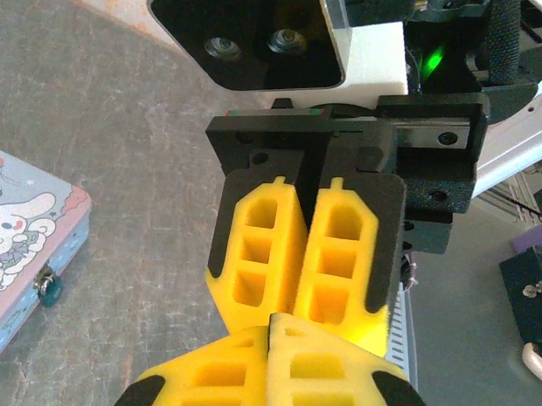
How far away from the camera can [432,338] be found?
529mm

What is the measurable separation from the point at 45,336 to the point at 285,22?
373 millimetres

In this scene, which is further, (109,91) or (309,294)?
(109,91)

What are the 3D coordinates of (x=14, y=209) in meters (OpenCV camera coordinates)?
(-0.237, 0.006, 0.309)

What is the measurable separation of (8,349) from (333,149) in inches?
14.34

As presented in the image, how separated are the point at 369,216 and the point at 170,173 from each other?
1.427 ft

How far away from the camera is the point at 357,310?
94 mm

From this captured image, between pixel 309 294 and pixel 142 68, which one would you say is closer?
pixel 309 294

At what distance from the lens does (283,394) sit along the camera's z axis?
0.057 m

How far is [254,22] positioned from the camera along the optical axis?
0.087 meters

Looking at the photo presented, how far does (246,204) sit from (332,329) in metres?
0.048

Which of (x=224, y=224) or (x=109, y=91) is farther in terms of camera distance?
(x=109, y=91)

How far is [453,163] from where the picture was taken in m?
0.127

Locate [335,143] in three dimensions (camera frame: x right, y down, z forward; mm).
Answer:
(21, -20, 114)

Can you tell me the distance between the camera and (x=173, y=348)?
369mm

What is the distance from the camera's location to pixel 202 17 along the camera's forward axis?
0.290ft

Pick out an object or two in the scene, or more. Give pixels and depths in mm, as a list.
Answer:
- tabletop (121, 127): 505 mm
- tin (24, 249): 295 mm

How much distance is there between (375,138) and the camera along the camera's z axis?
112mm
